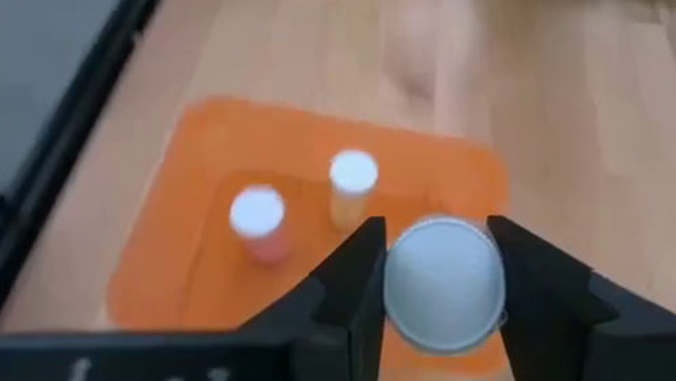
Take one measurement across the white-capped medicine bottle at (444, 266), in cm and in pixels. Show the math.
Physical span ≈ 2.7 cm
Edges: (444, 216), (444, 356)
Span in the image = 356 − 216 = 140 px
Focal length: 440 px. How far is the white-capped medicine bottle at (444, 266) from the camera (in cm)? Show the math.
Depth = focal length × physical span / span in the image = 440 × 2.7 / 140 = 8.5 cm
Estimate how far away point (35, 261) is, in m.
0.251
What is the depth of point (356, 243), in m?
0.088
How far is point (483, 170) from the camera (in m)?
0.269
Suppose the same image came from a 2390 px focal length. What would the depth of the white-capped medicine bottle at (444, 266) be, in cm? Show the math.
Depth = focal length × physical span / span in the image = 2390 × 2.7 / 140 = 46.1 cm
